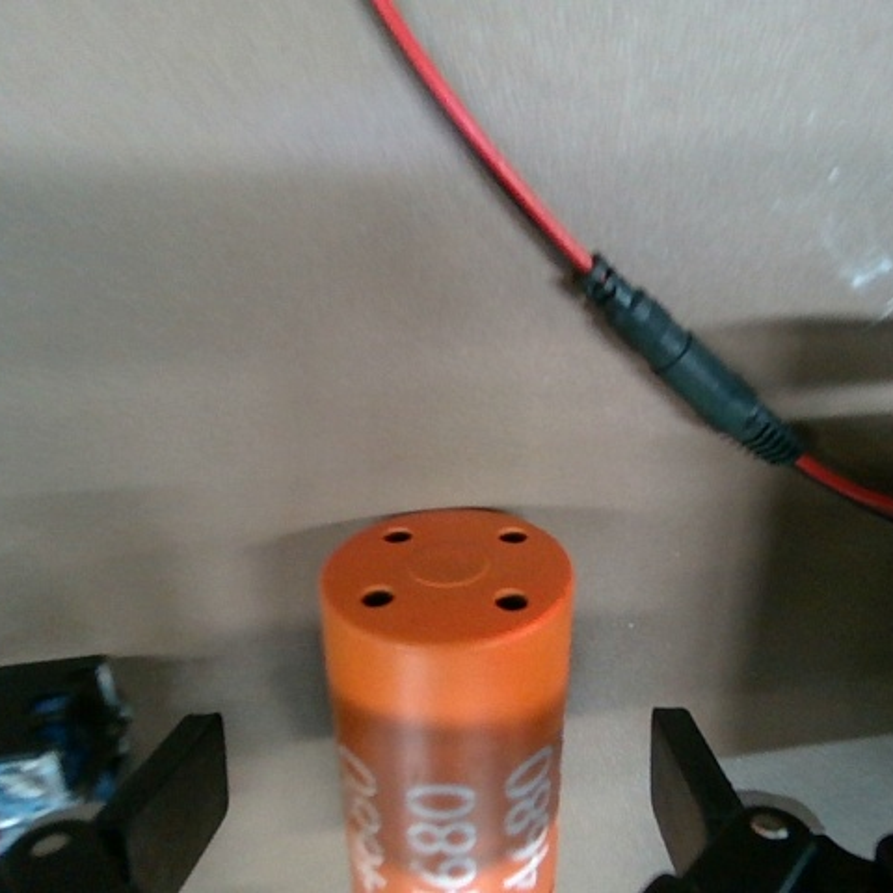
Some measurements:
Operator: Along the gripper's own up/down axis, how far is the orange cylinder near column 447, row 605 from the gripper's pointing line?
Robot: Up by 4.1 cm.
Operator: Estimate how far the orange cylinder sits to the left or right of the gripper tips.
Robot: Right by 0.4 cm.
